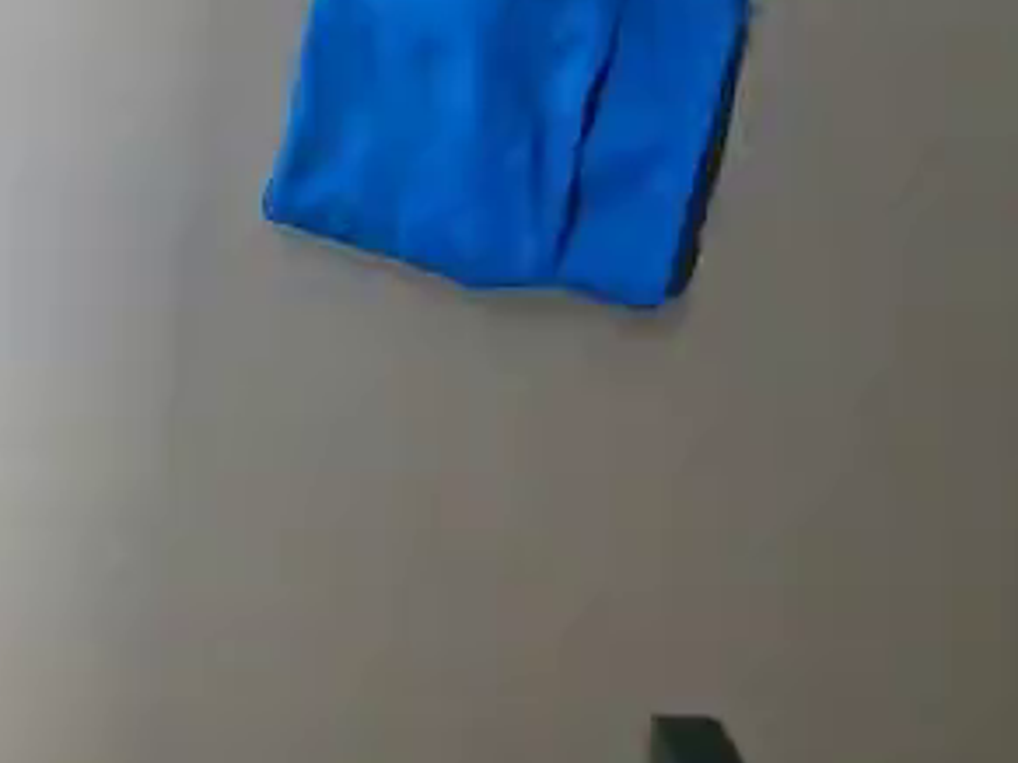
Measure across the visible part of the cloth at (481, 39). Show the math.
Real size ≈ 17.0 cm
Opposite edges: (315, 0), (730, 99)
Size in the image = √((730 − 315)² + (99 − 0)²) = 427 px
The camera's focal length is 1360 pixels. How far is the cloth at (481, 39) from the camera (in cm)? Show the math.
Distance from the camera = focal length × real size ÷ size in the image = 1360 × 17.0 ÷ 427 = 54.1 cm
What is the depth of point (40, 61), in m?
0.560
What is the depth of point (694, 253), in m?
0.558
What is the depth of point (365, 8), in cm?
54.1
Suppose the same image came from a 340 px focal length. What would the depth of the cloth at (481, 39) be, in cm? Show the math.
Distance from the camera = focal length × real size ÷ size in the image = 340 × 17.0 ÷ 427 = 13.5 cm
